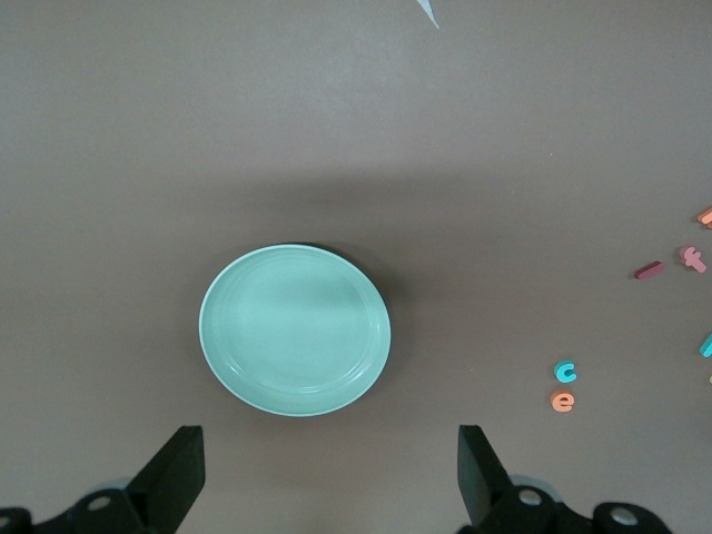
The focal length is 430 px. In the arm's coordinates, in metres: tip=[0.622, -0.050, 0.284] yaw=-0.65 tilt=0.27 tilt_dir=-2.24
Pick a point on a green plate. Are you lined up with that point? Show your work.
Green plate: pixel (295, 327)
Where the gripper would land: (349, 232)
Error right in the picture: about -0.061 m
Error up in the picture: about -0.103 m
Picture right, in the arm's axes = (cos(yaw), sin(yaw)) = (cos(-0.65), sin(-0.65)) = (0.796, -0.605)
Picture up, in the arm's axes = (-sin(yaw), cos(yaw)) = (0.605, 0.796)
Move = error right * picture right + error up * picture up = -0.061 * (0.796, -0.605) + (-0.103) * (0.605, 0.796) = (-0.111, -0.045) m
Target = tip + move = (0.622, -0.050) + (-0.111, -0.045) = (0.511, -0.095) m
Length of the move = sqrt((-0.111)^2 + (-0.045)^2) = 0.120 m
Lined up (within 0.02 m)? 0.120 >= 0.02, so no
